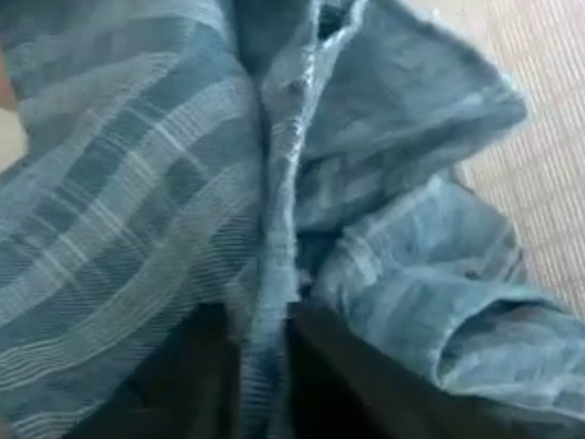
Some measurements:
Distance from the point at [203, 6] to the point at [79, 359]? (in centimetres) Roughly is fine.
7
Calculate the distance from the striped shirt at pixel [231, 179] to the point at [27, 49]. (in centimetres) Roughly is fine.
6
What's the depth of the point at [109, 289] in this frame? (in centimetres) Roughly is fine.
10
